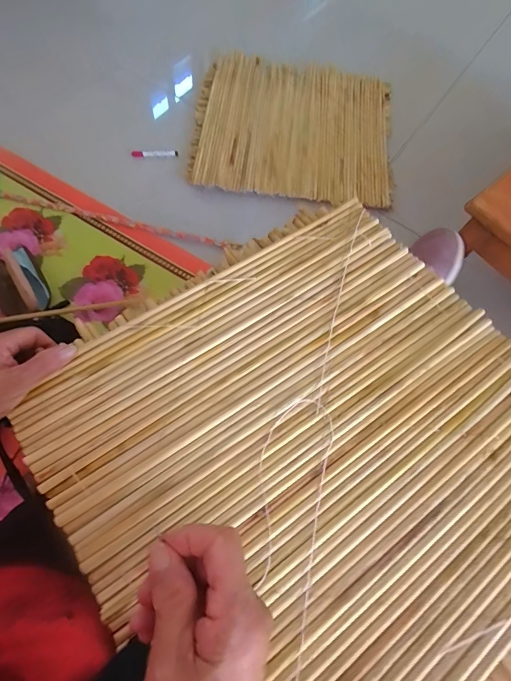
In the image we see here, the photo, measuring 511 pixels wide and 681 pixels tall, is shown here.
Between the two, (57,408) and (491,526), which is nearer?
(491,526)

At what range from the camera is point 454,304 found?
1.383ft

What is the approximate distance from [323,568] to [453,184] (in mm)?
1397

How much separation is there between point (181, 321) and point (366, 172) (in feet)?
2.48

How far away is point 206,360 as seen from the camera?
15.27 inches

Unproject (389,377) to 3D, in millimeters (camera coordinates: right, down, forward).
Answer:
(137, 38, 381)

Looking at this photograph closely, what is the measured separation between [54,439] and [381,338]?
0.34 meters

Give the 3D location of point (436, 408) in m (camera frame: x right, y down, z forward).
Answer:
(0.178, 0.066, 0.367)

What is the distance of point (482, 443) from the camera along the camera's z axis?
1.154 feet

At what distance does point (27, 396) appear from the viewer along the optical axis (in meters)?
0.36

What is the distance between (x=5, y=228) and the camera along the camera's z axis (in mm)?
829

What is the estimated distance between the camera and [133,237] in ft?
2.79

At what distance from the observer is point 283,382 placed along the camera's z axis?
14.85 inches

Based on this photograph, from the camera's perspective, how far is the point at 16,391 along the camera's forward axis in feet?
1.14

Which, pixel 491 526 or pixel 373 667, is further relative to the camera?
pixel 491 526

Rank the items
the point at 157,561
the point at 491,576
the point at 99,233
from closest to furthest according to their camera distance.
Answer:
the point at 157,561
the point at 491,576
the point at 99,233

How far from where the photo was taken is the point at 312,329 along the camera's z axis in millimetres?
405

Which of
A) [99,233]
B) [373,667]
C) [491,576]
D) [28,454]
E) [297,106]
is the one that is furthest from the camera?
[297,106]

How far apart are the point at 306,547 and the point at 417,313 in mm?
267

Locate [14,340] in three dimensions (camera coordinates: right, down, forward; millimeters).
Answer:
(-239, 0, 371)

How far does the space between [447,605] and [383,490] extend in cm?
9.2

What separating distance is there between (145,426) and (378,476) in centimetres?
21.9

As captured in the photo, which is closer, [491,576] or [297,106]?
[491,576]
